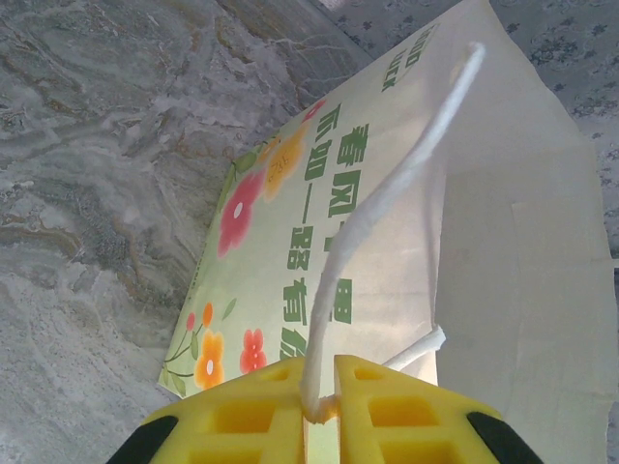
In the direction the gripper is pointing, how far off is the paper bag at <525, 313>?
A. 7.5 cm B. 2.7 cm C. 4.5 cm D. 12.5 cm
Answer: D. 12.5 cm
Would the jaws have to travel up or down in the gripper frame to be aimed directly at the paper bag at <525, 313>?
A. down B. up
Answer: A. down
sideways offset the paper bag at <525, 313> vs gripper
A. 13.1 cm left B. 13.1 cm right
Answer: B. 13.1 cm right
